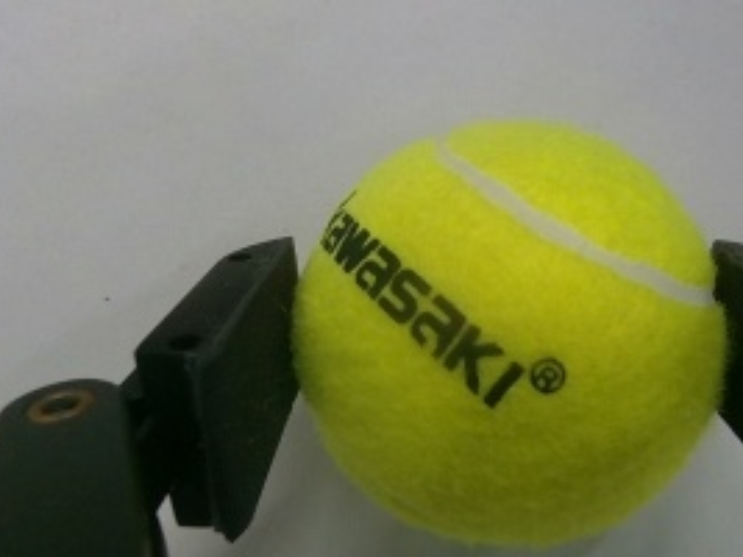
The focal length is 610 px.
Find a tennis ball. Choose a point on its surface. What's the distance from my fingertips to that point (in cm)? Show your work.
Where the fingertips would meet: pixel (488, 308), depth ≈ 10.8 cm
Tennis ball: pixel (507, 313), depth ≈ 8.0 cm
Forward = object depth − fingertip depth = 8.0 − 10.8 = -2.8 cm
Right of the fingertips ≈ 0.1 cm
Down from the fingertips ≈ 0.2 cm
Straight-line distance = √(forward² + right² + down²) = √((-2.8)² + 0.1² + 0.2²) = 2.8 cm
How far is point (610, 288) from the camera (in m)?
0.081
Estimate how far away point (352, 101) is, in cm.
15.0
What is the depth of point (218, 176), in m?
0.137
